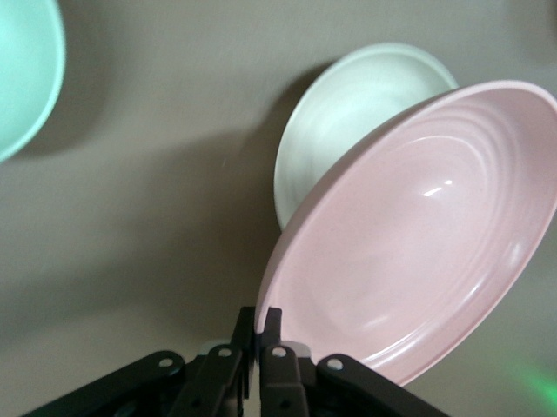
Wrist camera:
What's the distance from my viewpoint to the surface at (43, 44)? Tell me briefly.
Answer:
About 16.9 cm from the camera.
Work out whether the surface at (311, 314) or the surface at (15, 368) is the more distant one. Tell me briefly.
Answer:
Probably the surface at (15, 368).
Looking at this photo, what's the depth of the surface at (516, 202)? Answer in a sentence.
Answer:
The depth is 19.9 cm.
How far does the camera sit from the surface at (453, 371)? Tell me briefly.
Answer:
Somewhere near 44.0 cm.
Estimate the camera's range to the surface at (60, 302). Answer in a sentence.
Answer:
It's roughly 23.6 cm from the lens.
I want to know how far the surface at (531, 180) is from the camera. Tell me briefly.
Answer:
About 18.9 cm.
